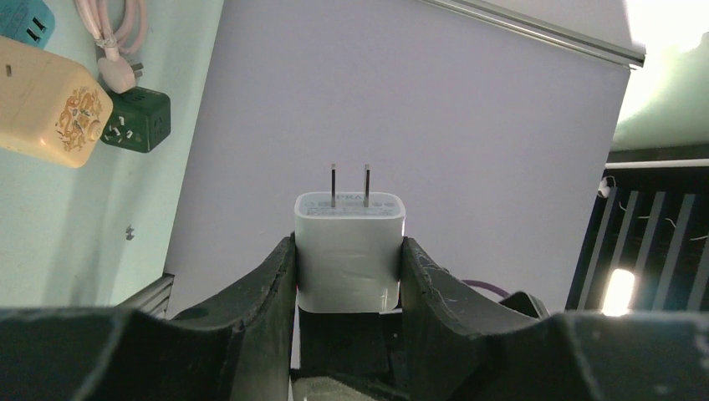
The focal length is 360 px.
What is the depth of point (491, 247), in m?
0.849
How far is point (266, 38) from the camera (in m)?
0.748
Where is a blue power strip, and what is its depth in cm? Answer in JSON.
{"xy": [35, 31], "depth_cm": 25.2}
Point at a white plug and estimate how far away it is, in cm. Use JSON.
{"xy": [348, 221], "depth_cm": 12.8}
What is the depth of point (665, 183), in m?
2.205
